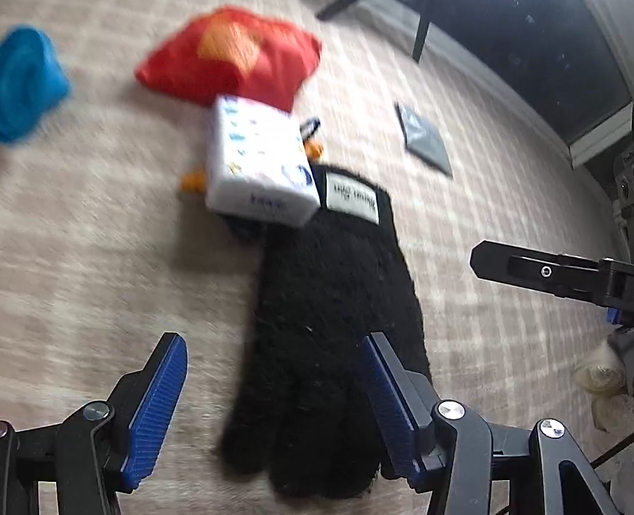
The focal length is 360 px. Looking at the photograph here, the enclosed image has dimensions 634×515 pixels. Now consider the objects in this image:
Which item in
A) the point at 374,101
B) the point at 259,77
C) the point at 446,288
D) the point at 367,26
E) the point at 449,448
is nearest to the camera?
the point at 449,448

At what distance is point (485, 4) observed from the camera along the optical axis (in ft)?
1.604

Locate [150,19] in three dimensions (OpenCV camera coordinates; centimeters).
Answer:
(-12.6, -18.8, 22.0)

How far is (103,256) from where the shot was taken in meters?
0.149

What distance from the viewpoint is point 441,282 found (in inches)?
10.94

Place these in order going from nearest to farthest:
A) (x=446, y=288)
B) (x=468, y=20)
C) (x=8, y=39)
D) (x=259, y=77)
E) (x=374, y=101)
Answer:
(x=8, y=39), (x=259, y=77), (x=446, y=288), (x=374, y=101), (x=468, y=20)

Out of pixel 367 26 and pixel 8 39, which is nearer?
pixel 8 39

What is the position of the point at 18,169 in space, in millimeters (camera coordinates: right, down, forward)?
(-150, -44, 134)

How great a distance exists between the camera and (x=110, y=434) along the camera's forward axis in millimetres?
65

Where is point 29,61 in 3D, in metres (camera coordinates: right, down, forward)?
(-0.132, -0.093, 0.112)

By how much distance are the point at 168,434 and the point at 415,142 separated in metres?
0.306

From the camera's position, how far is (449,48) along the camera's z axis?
564 mm

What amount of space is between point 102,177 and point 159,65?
0.258 feet

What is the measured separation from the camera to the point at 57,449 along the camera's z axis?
0.175 feet

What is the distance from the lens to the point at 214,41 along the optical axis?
18.4cm

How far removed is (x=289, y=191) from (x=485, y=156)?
1.241 feet

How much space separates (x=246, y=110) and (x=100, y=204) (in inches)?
3.75

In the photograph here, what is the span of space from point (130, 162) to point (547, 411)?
1.456 ft

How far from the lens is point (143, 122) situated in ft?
0.609

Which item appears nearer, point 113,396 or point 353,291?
point 113,396

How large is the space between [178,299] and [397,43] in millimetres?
473

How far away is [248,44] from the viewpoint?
19.4 cm

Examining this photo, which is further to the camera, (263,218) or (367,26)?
(367,26)
